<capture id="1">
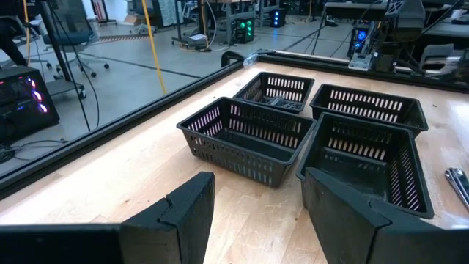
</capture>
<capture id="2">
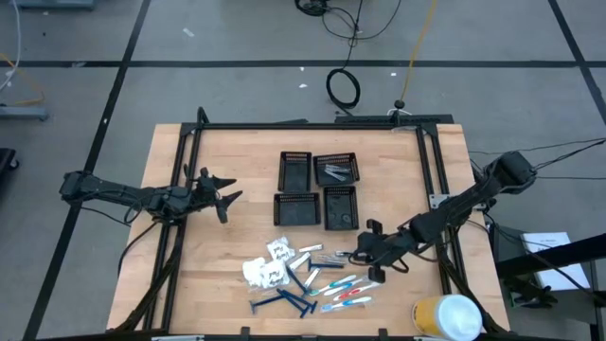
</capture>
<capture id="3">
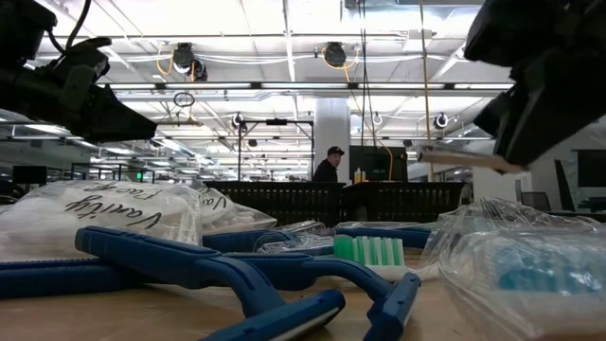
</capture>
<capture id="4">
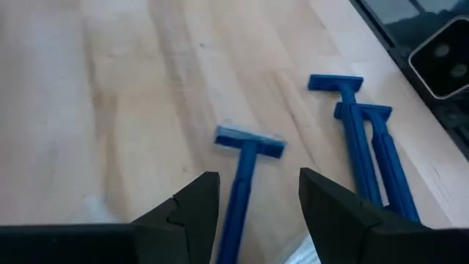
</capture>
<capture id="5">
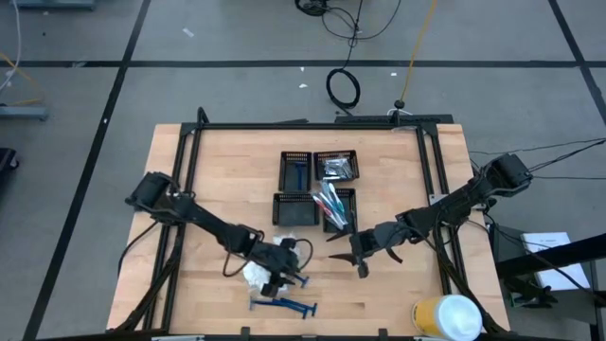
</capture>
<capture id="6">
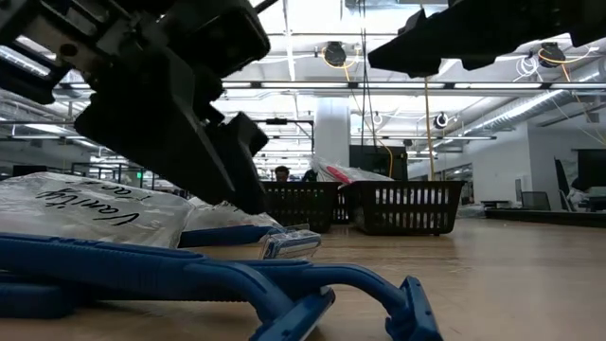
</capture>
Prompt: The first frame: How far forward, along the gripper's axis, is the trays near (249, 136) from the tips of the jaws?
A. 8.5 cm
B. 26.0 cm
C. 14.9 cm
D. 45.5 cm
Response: B. 26.0 cm

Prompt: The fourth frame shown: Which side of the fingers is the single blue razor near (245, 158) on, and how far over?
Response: 0.5 cm to the left

